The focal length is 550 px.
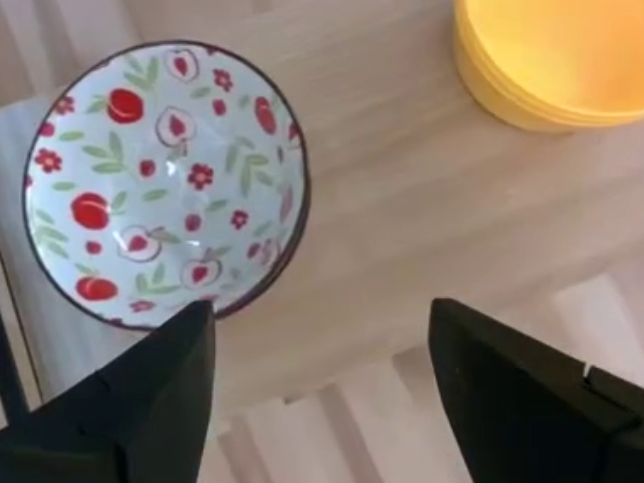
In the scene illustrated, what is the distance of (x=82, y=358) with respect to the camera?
0.901 feet

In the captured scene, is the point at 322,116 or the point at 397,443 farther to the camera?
the point at 397,443

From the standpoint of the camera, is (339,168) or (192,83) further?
(339,168)

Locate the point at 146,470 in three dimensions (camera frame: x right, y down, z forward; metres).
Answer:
(-0.021, 0.028, 0.065)

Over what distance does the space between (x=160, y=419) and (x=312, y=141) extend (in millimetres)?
237

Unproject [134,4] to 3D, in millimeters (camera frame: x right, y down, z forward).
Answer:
(-156, -198, 446)

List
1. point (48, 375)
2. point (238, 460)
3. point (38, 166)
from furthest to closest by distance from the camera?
point (238, 460), point (48, 375), point (38, 166)

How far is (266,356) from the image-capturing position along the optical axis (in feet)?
0.917

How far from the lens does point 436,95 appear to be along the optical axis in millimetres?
300

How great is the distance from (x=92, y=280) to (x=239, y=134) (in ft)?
0.301

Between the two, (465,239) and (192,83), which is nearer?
(192,83)

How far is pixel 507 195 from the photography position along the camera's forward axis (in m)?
0.296

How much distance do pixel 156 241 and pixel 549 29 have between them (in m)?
0.226

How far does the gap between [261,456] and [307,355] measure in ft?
0.560

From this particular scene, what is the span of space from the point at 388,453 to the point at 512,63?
28.4cm

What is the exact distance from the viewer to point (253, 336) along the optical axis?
0.280 metres

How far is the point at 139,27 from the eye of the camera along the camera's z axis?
444mm

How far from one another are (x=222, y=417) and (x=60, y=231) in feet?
0.399

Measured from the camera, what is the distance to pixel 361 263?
0.945 feet

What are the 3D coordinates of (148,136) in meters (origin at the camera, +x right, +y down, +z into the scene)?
(-0.082, -0.050, 0.254)

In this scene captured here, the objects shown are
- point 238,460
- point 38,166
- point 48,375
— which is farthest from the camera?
point 238,460

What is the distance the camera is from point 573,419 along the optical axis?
6.6cm

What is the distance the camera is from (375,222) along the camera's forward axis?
0.291 m
